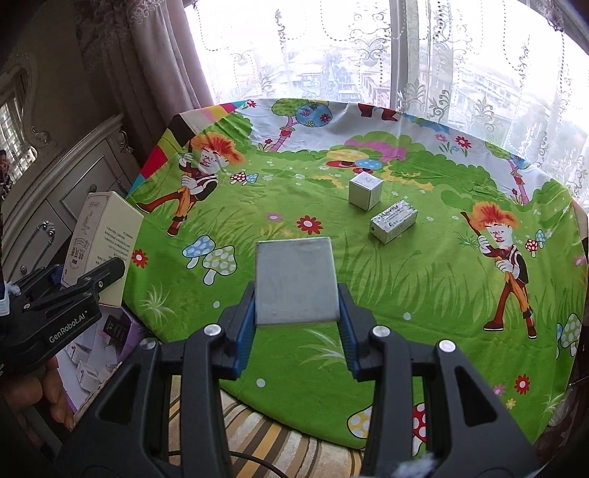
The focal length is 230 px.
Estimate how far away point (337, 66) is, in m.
0.51
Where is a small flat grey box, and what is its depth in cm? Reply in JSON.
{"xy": [296, 281], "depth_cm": 10.4}
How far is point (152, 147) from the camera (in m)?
0.61
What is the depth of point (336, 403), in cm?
17.4
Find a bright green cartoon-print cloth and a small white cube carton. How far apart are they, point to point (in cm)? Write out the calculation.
Bright green cartoon-print cloth: pixel (368, 294), depth: about 25.2 cm
Small white cube carton: pixel (365, 191), depth: about 32.1 cm
Difference across the image: about 13.3 cm
Depth difference = 32.1 - 25.2 = 6.9 cm
Straight-line distance = sqrt(difference across the image^2 + depth difference^2) = sqrt(13.3^2 + 6.9^2) = 15.0 cm
